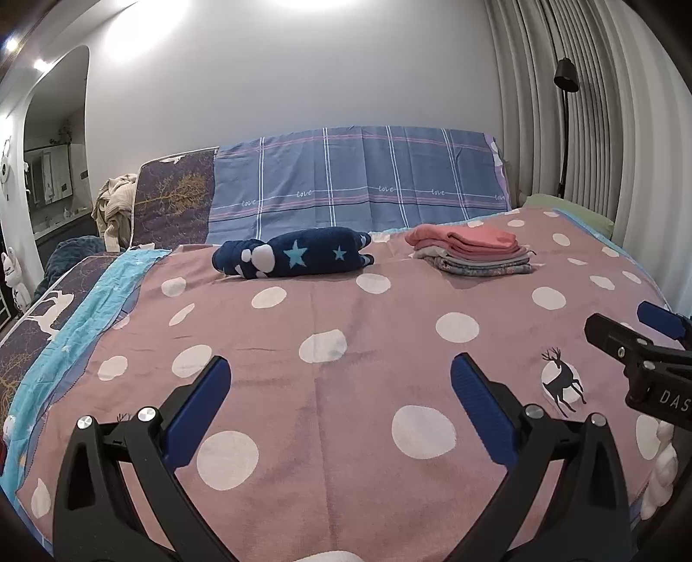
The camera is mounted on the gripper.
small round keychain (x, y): no small round keychain in view
the bedspread near column 329, row 311 depth (from camera): 42.4 centimetres
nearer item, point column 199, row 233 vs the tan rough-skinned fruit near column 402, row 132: not in frame
distance from camera to point column 269, row 499: 16.3 centimetres
